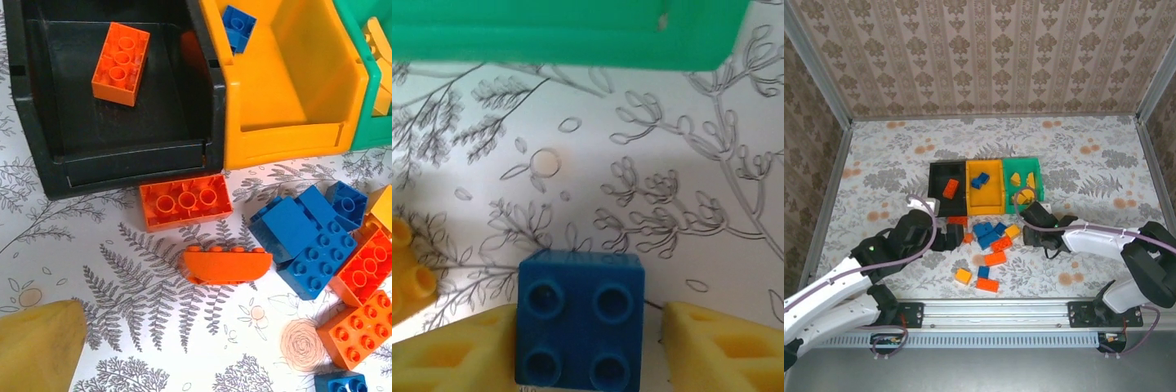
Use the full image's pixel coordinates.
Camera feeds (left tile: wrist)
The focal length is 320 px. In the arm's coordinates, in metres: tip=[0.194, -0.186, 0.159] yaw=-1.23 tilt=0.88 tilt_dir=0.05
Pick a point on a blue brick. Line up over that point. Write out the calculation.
Blue brick: pixel (238, 25)
Going straight down, the gripper lands at: (175, 319)
Gap right in the picture ~ 0.041 m
Gap up in the picture ~ 0.263 m
Picture right, in the arm's axes = (cos(yaw), sin(yaw)) = (cos(-1.23), sin(-1.23)) = (0.334, -0.942)
Picture up, in the arm's axes = (-sin(yaw), cos(yaw)) = (0.942, 0.334)
Move = gap right * picture right + gap up * picture up = 0.041 * (0.334, -0.942) + 0.263 * (0.942, 0.334) = (0.261, 0.049) m
Goal = tip + move = (0.194, -0.186) + (0.261, 0.049) = (0.455, -0.137) m
Length of the move = sqrt(0.261**2 + 0.049**2) = 0.266 m
Lined up already (within 0.02 m)? 0.266 >= 0.02, so no
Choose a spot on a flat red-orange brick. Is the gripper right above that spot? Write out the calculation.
Flat red-orange brick: pixel (186, 201)
Going straight down, the gripper lands at: (175, 319)
Gap right in the picture ~ 0.002 m
Gap up in the picture ~ 0.082 m
Picture right, in the arm's axes = (cos(yaw), sin(yaw)) = (cos(-1.23), sin(-1.23)) = (0.334, -0.942)
Picture up, in the arm's axes = (-sin(yaw), cos(yaw)) = (0.942, 0.334)
Move = gap right * picture right + gap up * picture up = 0.002 * (0.334, -0.942) + 0.082 * (0.942, 0.334) = (0.078, 0.026) m
Goal = tip + move = (0.194, -0.186) + (0.078, 0.026) = (0.272, -0.160) m
Length of the move = sqrt(0.078**2 + 0.026**2) = 0.082 m
Lined up (within 0.02 m)? 0.082 >= 0.02, so no
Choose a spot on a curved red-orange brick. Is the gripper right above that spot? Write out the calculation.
Curved red-orange brick: pixel (225, 263)
Going straight down, the gripper lands at: (175, 319)
Gap right in the picture ~ 0.028 m
Gap up in the picture ~ 0.035 m
Picture right, in the arm's axes = (cos(yaw), sin(yaw)) = (cos(-1.23), sin(-1.23)) = (0.334, -0.942)
Picture up, in the arm's axes = (-sin(yaw), cos(yaw)) = (0.942, 0.334)
Move = gap right * picture right + gap up * picture up = 0.028 * (0.334, -0.942) + 0.035 * (0.942, 0.334) = (0.042, -0.015) m
Goal = tip + move = (0.194, -0.186) + (0.042, -0.015) = (0.236, -0.201) m
Length of the move = sqrt(0.042**2 + (-0.015)**2) = 0.045 m
Lined up (within 0.02 m)? 0.045 >= 0.02, so no
